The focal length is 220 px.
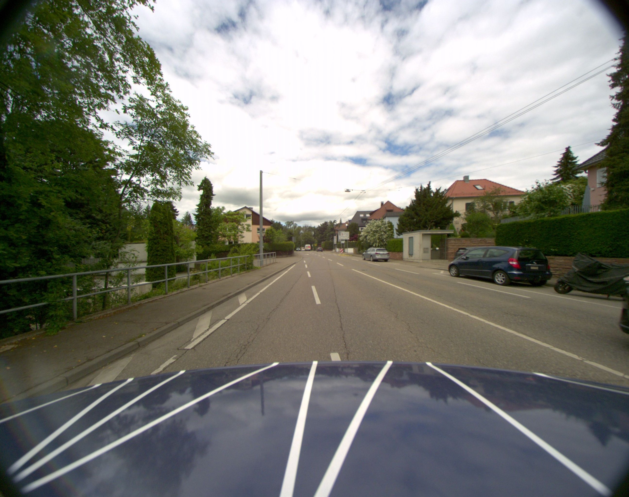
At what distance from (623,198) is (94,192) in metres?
18.7

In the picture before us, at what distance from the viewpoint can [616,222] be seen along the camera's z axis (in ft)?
26.5

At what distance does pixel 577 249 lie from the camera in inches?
364

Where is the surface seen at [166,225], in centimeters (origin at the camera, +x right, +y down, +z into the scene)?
(-1007, -170, 1494)

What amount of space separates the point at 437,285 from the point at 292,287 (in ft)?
20.6

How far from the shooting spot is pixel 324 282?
10.5 meters

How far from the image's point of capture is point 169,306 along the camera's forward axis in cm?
644

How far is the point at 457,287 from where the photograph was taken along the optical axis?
9032 millimetres

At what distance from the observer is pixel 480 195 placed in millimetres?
30293

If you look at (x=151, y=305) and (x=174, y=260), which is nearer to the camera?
(x=151, y=305)

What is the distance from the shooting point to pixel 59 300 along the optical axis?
486 centimetres

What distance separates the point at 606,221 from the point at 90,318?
16992mm

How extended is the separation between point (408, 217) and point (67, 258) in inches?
1277

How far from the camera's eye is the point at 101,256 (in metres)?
5.28

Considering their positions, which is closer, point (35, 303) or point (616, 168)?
point (35, 303)

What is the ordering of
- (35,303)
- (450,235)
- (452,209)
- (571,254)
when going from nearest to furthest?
(35,303) → (571,254) → (450,235) → (452,209)

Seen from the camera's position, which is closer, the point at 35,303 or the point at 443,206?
the point at 35,303

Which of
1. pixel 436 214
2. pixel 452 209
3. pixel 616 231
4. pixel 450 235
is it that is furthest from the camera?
pixel 452 209

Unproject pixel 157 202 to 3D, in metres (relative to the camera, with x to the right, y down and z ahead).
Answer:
(-4.57, -1.39, 6.40)

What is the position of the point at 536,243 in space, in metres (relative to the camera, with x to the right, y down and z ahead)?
(10.80, -0.37, 10.80)

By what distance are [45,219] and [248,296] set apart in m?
5.32

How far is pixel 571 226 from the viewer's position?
939 cm

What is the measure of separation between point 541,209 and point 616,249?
12.6 ft
